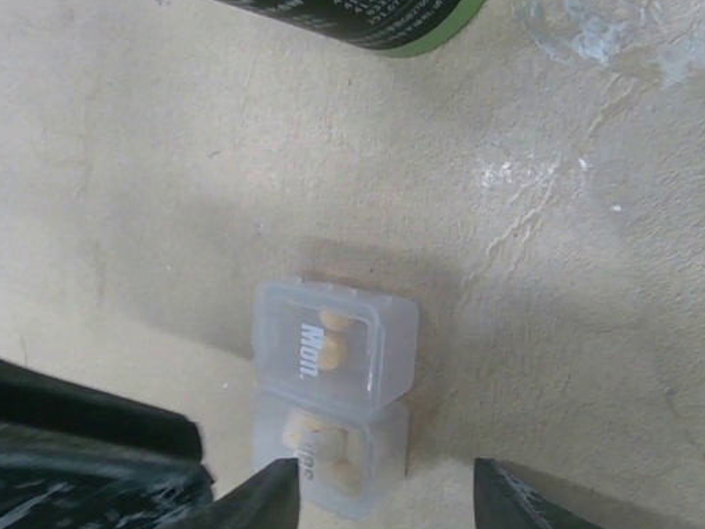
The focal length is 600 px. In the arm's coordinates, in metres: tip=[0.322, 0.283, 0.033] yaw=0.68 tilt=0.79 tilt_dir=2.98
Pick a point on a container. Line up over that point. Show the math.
Container: at (346, 446)
Going straight down, the gripper lands at: (402, 444)
Error right in the image ≈ -0.011 m
Error up in the image ≈ 0.000 m
Image right, in the arm's axes = (cos(yaw), sin(yaw)) = (cos(0.68), sin(0.68)) = (0.778, 0.629)
Image up, in the arm's axes = (-sin(yaw), cos(yaw)) = (-0.629, 0.778)
Move = error right × image right + error up × image up = -0.011 × (0.778, 0.629) + 0.000 × (-0.629, 0.778) = (-0.009, -0.007) m
New position = tip + move = (0.322, 0.283) + (-0.009, -0.007) = (0.313, 0.276) m
Length of the move = √((-0.009)² + (-0.007)²) = 0.011 m
Lined up already (within 0.02 m)? 0.011 < 0.02, so yes
